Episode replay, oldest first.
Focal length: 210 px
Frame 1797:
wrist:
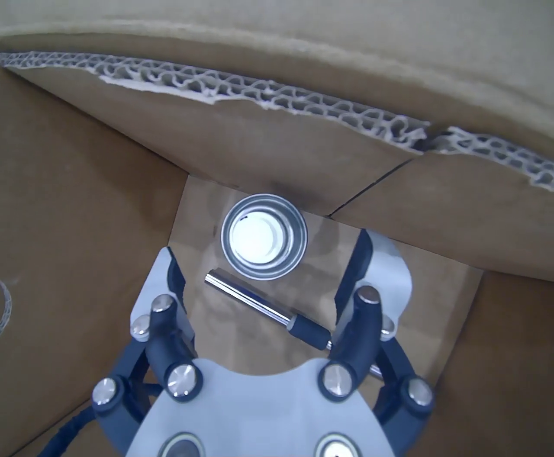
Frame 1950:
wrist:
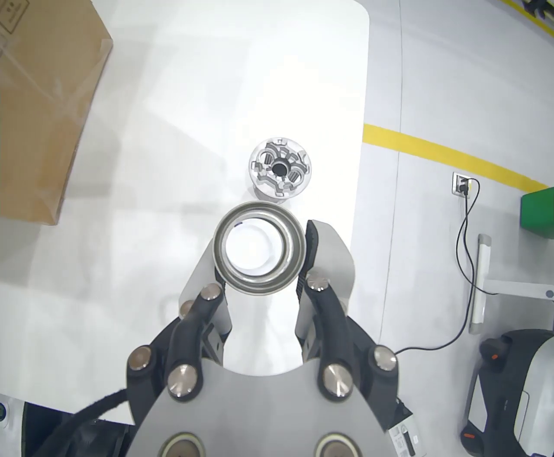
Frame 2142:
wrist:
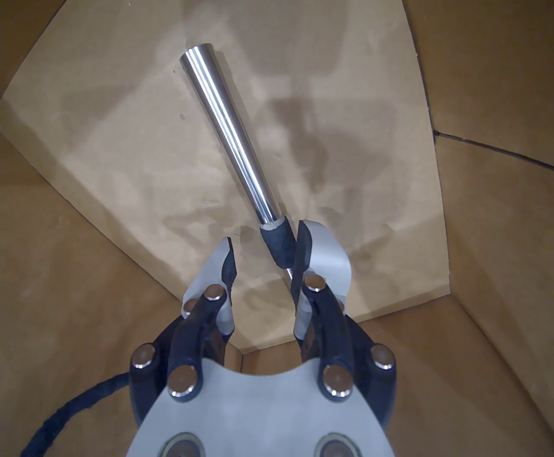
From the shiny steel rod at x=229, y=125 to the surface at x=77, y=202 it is 12.2cm.
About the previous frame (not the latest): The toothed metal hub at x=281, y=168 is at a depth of 19.5cm.
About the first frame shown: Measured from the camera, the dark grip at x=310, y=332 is 18.1cm away.
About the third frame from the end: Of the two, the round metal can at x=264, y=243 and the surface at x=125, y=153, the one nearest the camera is the round metal can at x=264, y=243.
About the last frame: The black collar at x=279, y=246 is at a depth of 13.6cm.
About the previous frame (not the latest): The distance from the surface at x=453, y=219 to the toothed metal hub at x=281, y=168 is 119.1cm.
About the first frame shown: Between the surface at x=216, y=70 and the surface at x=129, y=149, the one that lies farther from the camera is the surface at x=129, y=149.
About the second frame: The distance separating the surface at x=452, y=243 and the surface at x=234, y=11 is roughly 121.9cm.
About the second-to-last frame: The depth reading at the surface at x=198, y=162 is 24.3cm.
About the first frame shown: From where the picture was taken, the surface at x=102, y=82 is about 6.2cm away.
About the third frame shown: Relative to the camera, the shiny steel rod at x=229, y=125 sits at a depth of 10.2cm.
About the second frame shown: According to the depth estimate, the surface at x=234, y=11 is 26.0cm from the camera.
